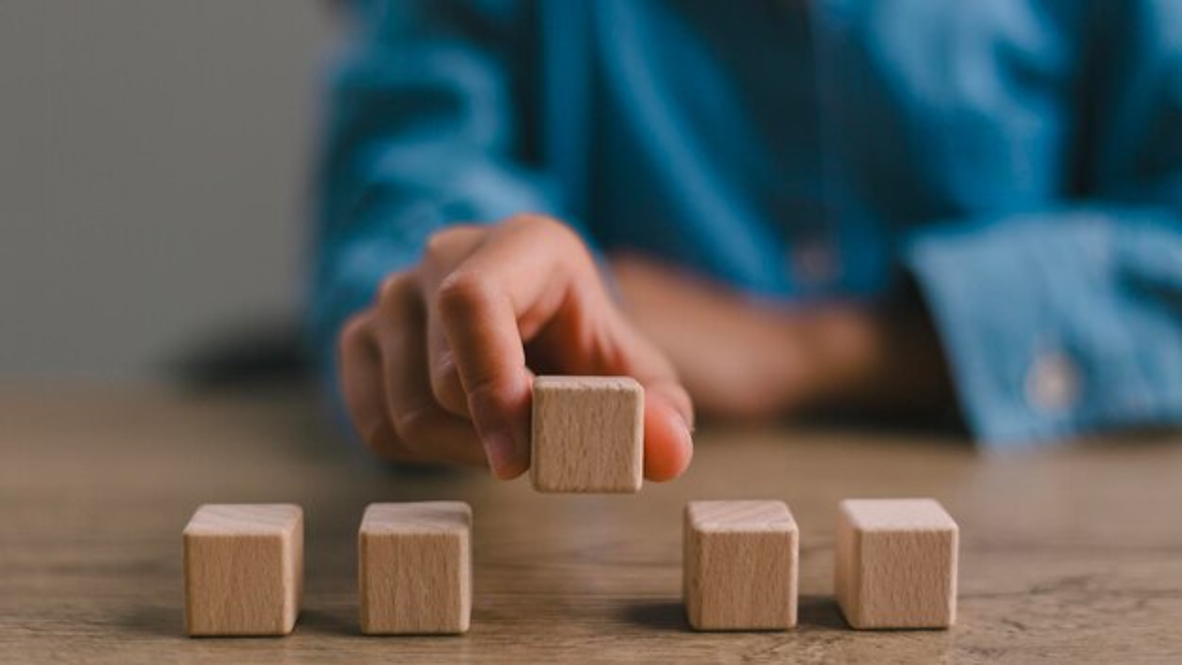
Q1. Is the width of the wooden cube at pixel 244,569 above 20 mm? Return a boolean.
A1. true

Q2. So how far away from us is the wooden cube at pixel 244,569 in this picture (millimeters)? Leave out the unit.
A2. 546

